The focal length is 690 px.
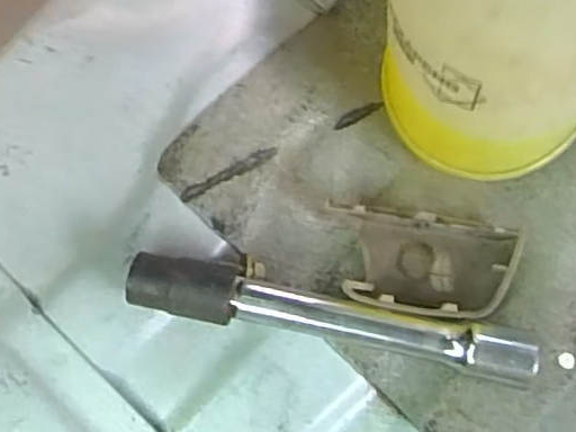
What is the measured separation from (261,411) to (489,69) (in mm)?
149

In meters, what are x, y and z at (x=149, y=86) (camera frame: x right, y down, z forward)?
(-0.060, -0.056, 0.300)

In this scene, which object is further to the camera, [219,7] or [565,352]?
[219,7]

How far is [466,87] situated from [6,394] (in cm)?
19.7

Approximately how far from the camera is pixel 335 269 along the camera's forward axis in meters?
0.274

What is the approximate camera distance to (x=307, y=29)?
309 mm

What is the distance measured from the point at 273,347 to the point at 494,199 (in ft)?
0.358

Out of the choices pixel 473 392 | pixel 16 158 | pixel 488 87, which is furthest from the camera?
pixel 16 158

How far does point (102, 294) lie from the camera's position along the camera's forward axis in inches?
10.74

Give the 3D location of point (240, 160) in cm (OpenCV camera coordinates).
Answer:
(-1.9, -2.3, 28.3)

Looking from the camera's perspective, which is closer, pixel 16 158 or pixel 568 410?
pixel 568 410

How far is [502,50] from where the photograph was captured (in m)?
0.179

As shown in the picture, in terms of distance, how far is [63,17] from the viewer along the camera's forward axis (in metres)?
0.311

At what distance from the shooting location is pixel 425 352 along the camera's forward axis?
24.8 cm

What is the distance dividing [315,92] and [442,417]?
140mm

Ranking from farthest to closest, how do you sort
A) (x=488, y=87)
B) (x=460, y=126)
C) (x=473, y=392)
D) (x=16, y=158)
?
(x=16, y=158), (x=473, y=392), (x=460, y=126), (x=488, y=87)

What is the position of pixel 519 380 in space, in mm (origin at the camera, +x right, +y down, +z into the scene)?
(83, 59, 246)

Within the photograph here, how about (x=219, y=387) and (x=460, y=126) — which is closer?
(x=460, y=126)

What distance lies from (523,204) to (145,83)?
16.9 cm

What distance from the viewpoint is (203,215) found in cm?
27.6

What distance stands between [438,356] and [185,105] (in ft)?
0.476

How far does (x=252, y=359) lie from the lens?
26.5 cm

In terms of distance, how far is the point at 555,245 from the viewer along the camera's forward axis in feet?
0.922
